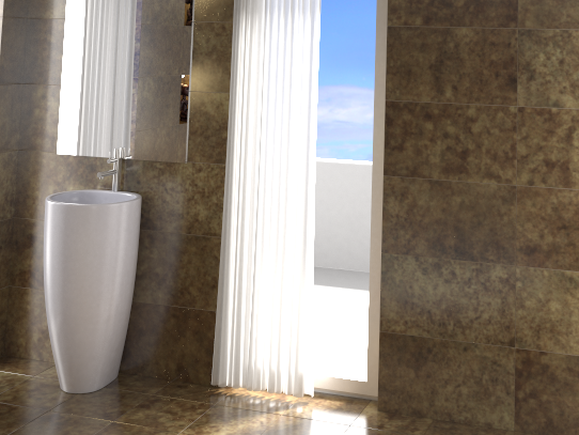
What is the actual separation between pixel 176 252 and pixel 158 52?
1.01 meters

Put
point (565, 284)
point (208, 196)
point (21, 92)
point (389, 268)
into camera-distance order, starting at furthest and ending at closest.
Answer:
point (21, 92), point (208, 196), point (389, 268), point (565, 284)

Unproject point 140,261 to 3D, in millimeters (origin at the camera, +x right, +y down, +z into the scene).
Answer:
(-756, 200, 5092)

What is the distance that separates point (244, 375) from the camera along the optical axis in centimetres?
491

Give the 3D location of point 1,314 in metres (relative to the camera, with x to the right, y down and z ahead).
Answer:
(-1.51, 0.47, 5.40)

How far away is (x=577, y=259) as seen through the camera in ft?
14.0

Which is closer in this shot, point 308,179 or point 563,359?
point 563,359

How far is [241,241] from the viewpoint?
15.8 ft

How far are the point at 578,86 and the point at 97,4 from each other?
256cm

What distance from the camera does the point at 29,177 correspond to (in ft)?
17.3

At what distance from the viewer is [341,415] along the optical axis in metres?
4.68

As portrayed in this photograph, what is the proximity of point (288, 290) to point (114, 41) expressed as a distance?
1.57m

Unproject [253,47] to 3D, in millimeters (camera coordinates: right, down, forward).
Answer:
(-190, -828, 4657)

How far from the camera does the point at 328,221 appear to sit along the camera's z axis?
24.4 ft

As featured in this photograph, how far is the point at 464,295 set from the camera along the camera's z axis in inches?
176

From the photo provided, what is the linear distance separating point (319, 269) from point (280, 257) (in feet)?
8.86

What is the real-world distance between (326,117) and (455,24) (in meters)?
15.2

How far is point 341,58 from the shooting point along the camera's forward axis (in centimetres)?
1929

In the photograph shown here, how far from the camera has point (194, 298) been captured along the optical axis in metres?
5.01

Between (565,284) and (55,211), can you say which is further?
(55,211)

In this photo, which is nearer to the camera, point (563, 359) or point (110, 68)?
point (563, 359)

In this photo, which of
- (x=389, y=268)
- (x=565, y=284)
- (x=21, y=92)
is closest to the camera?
(x=565, y=284)

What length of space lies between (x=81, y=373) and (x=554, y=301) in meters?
2.26
